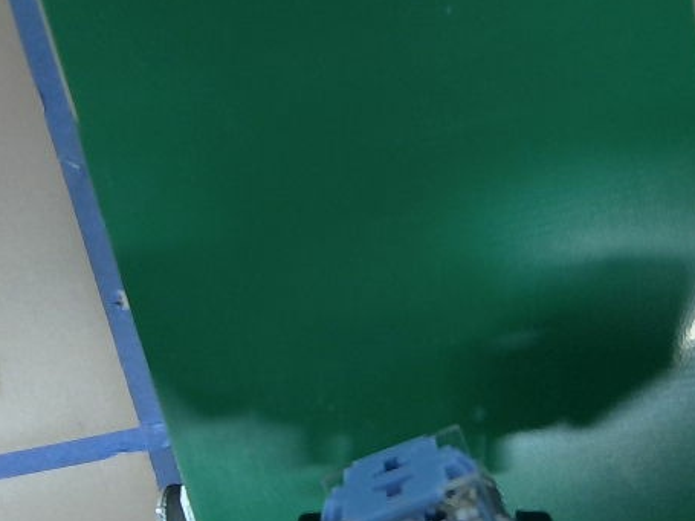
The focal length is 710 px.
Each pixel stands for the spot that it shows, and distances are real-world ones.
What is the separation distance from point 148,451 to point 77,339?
51mm

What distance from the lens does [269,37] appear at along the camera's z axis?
0.575 ft

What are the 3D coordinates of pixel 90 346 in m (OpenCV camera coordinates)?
(-0.097, 0.032, 0.269)

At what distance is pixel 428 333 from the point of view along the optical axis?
181mm

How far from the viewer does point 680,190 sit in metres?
0.169

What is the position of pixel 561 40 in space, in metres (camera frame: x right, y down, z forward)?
(0.050, -0.052, 0.168)

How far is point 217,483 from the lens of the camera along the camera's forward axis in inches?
7.56

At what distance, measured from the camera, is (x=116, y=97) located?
18.0 cm

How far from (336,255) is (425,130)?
3.8 cm

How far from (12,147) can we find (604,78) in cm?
20.3

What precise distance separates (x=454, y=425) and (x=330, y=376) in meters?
0.035

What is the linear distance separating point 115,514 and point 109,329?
0.076 m

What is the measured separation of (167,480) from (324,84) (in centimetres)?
17.4

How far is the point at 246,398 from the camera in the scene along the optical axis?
0.618 ft

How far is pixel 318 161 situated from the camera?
17.8 centimetres

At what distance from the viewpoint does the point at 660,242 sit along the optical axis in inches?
6.75

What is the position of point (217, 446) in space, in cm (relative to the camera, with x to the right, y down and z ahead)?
(-3.5, 5.1, 19.1)

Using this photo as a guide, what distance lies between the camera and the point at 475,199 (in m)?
0.176
